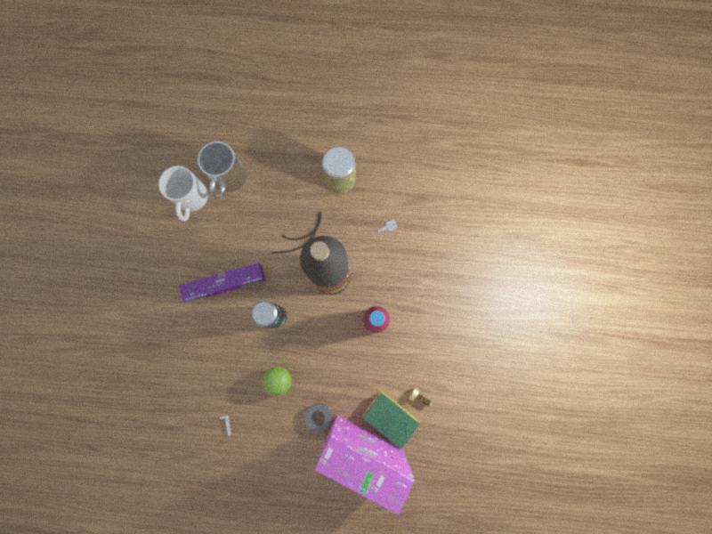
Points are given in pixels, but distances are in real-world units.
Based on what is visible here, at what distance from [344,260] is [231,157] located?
462mm

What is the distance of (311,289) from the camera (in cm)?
102.2

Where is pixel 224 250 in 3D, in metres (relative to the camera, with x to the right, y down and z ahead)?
(-0.316, -0.040, 1.040)

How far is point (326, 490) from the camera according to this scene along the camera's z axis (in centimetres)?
94.9

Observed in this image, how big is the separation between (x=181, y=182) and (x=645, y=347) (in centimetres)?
116.3

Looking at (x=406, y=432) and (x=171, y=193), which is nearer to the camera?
(x=406, y=432)

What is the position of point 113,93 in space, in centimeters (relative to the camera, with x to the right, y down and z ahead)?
(-62.5, -44.6, 111.1)

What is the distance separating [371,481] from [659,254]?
84.7 centimetres

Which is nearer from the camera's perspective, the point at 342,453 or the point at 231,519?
the point at 342,453

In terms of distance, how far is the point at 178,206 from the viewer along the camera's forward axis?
980mm

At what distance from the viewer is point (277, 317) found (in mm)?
893

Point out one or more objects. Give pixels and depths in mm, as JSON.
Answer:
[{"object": "mug", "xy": [218, 164], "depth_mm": 1065}, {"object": "can", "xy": [269, 314], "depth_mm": 880}]

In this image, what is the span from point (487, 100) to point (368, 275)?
54.2cm

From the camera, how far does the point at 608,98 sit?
1.092 m

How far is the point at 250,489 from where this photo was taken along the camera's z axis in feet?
3.121

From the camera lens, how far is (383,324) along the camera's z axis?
88.6 centimetres

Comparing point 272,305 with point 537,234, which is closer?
point 272,305

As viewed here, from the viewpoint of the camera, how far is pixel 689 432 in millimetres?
959
